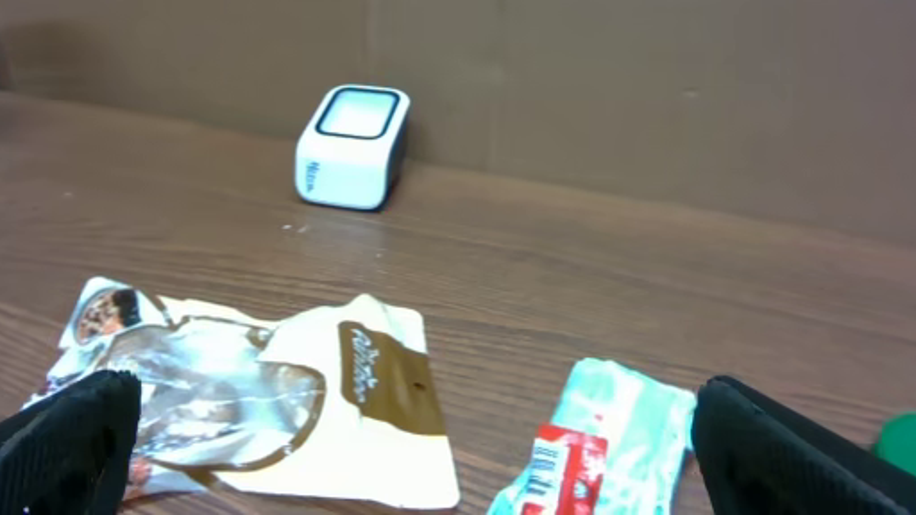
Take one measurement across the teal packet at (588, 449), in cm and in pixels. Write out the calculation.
Real size ≈ 6.6 cm
Opposite edges: (537, 433), (677, 477)
Size in the image = √((677 − 537)² + (477 − 433)²) = 147 px
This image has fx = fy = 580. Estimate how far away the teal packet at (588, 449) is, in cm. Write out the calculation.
Distance = focal length × real size ÷ size in the image = 580 × 6.6 ÷ 147 = 26.0 cm
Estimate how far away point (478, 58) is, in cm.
62.2
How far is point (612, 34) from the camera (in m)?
0.564
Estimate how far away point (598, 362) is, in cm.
34.1
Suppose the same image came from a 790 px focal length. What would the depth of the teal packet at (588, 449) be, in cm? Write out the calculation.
Distance = focal length × real size ÷ size in the image = 790 × 6.6 ÷ 147 = 35.5 cm
